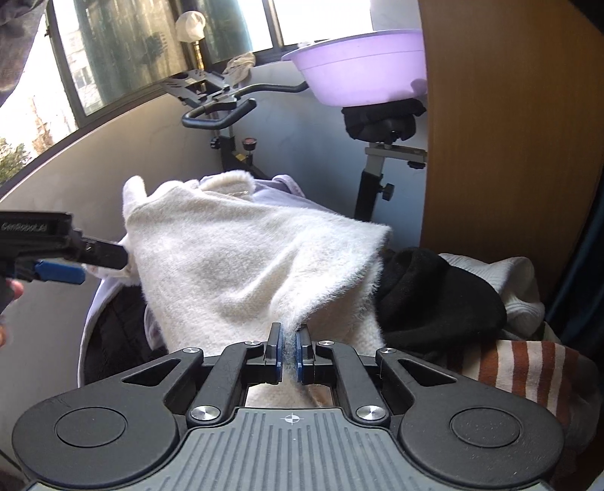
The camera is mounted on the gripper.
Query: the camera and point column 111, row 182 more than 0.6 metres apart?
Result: Yes.
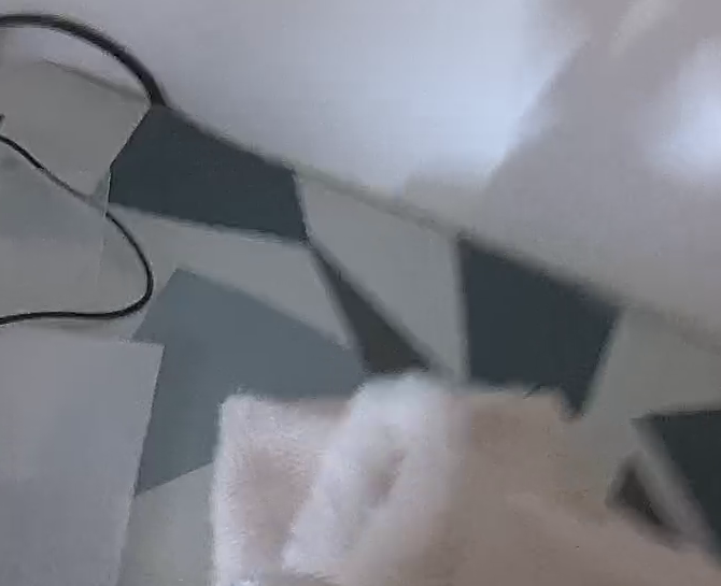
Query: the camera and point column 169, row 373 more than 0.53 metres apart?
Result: No.
